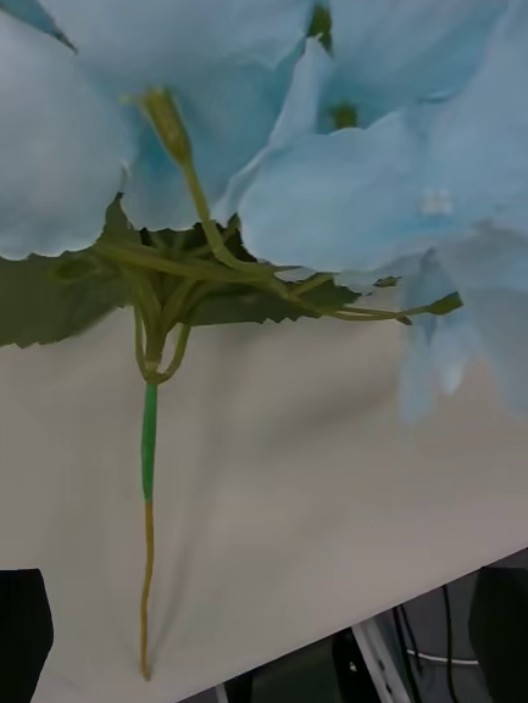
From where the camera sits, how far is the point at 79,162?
0.206 ft

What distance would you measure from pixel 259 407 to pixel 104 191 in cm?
11.2

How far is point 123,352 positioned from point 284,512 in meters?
0.093

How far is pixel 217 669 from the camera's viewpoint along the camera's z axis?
0.796 feet

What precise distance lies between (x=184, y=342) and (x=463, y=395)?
0.101m

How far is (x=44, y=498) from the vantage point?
0.596 ft

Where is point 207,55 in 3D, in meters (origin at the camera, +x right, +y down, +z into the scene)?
(-0.007, -0.038, 0.060)

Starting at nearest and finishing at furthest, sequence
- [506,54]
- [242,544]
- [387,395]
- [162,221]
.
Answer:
[506,54] → [162,221] → [387,395] → [242,544]

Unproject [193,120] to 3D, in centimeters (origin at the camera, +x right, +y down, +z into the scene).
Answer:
(-1.0, -3.2, 6.6)

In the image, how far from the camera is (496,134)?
0.214 ft

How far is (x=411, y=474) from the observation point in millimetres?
190

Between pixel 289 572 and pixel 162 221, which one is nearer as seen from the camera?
pixel 162 221

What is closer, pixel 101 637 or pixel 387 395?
pixel 387 395

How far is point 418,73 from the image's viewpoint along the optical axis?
65 millimetres

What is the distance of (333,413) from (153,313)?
0.081 meters

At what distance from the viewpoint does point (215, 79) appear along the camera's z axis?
6.2cm

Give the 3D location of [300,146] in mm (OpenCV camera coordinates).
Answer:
(5, -27, 62)

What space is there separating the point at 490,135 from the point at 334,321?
94 millimetres

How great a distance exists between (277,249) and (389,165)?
0.72 inches

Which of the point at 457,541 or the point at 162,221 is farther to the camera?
the point at 457,541

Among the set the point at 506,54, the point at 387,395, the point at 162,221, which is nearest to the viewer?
the point at 506,54

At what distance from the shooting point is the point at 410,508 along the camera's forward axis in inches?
7.85

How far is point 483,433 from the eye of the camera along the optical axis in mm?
184
